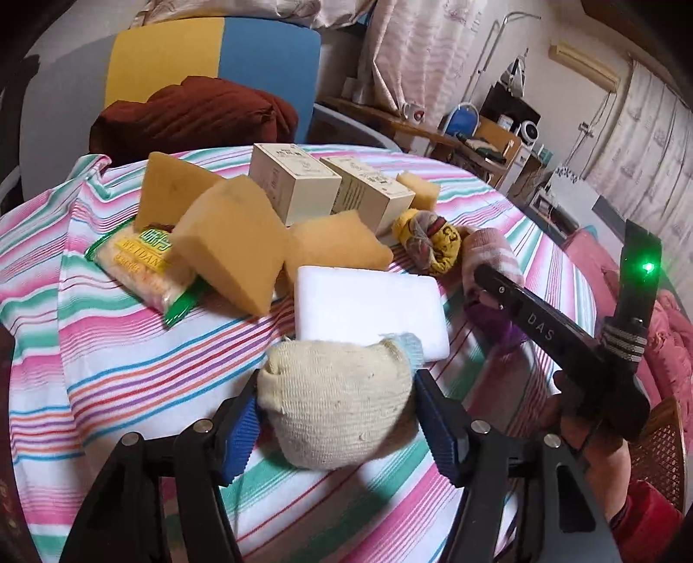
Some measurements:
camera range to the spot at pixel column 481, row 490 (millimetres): 46
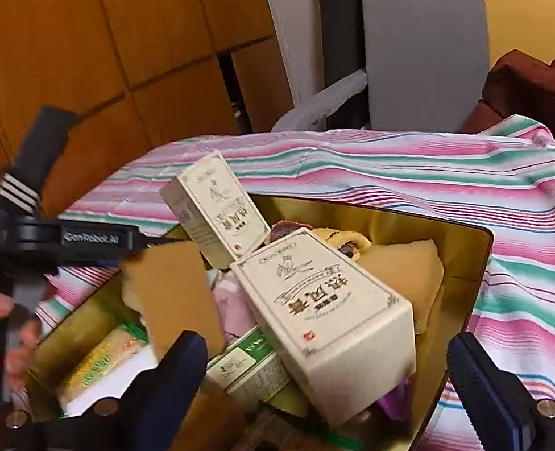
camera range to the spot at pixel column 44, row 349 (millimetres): 238
